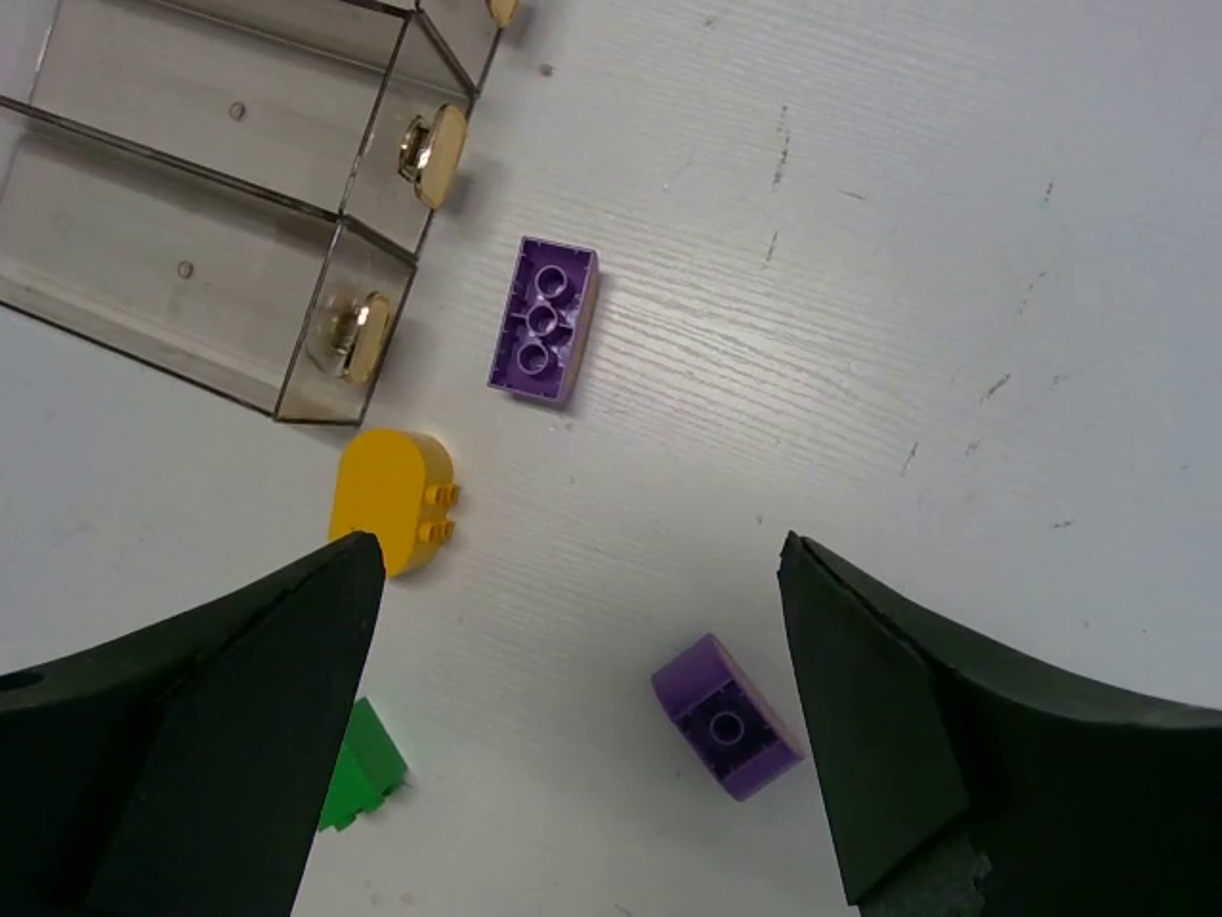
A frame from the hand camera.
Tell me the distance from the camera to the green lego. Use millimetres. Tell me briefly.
316 millimeters.

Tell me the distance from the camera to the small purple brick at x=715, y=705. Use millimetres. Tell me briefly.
295 millimeters.

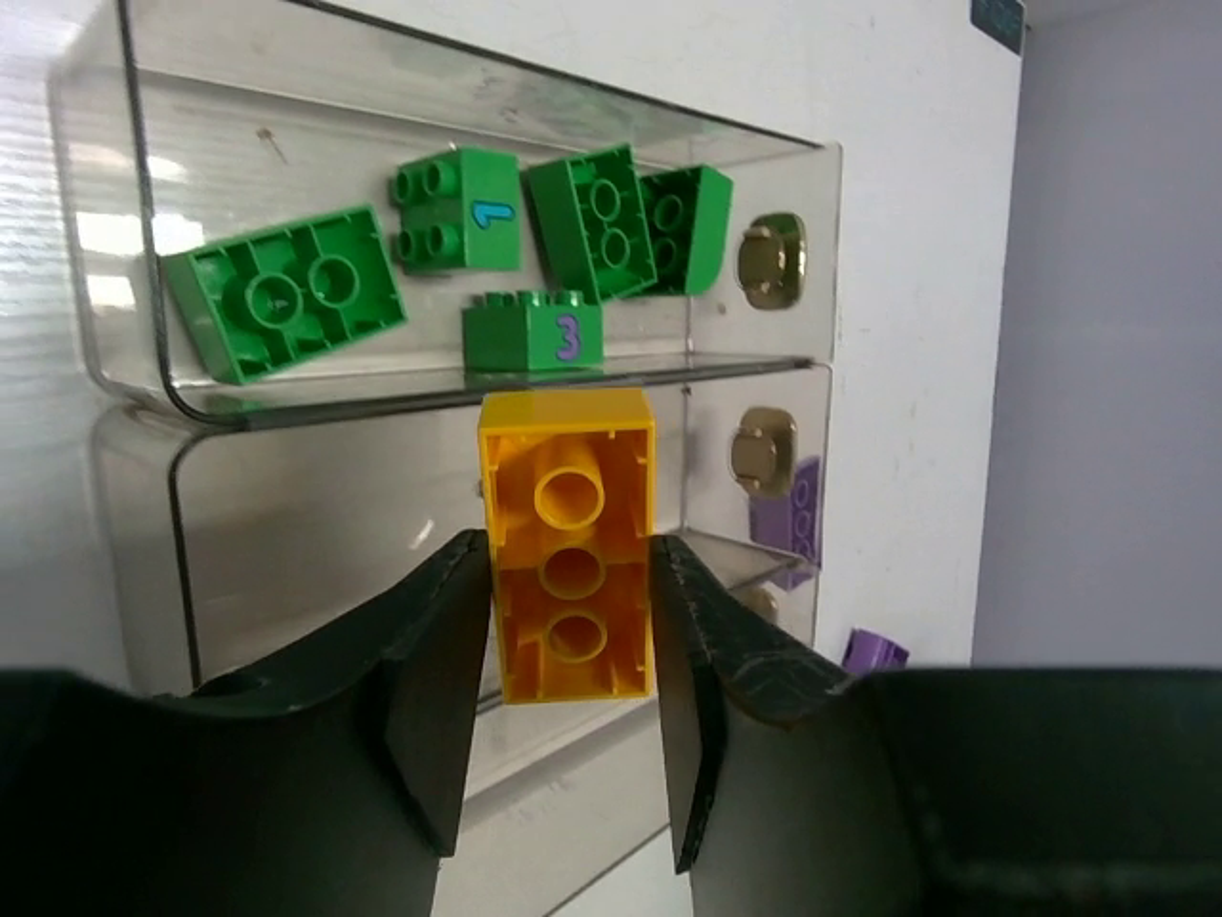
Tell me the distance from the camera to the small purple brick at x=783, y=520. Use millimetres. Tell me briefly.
304 millimeters.

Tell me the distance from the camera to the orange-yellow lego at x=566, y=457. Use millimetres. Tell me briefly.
133 millimeters.

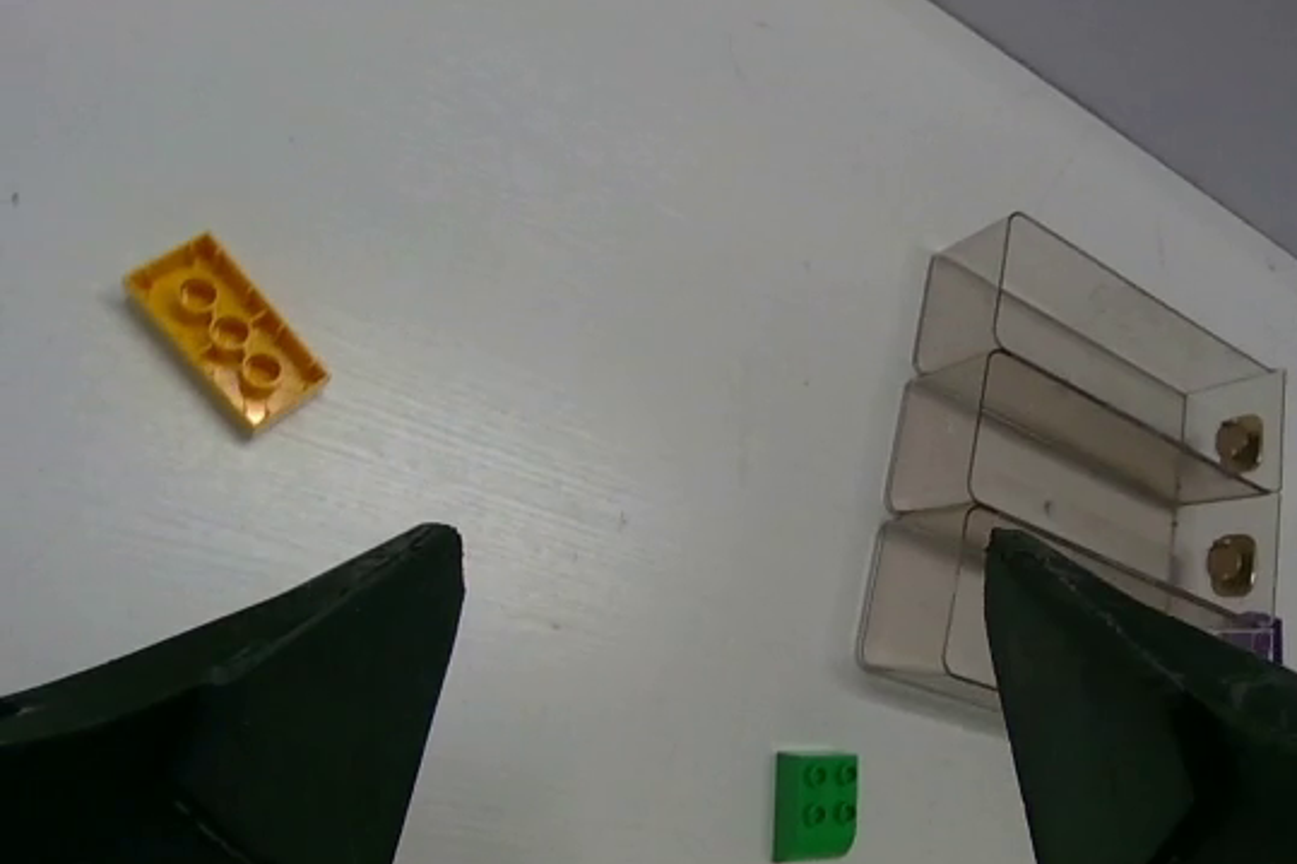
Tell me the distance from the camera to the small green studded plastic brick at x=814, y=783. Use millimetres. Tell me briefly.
405 millimeters.

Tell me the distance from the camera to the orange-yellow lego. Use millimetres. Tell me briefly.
329 millimeters.

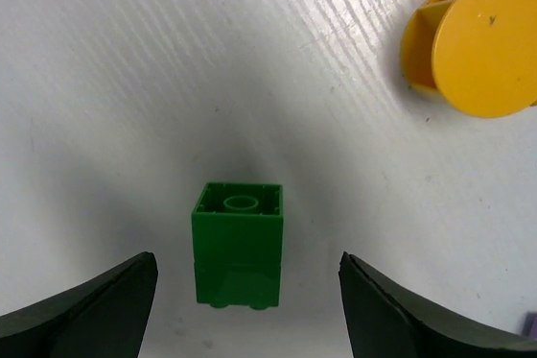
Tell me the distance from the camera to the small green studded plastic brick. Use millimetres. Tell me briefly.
128 millimeters.

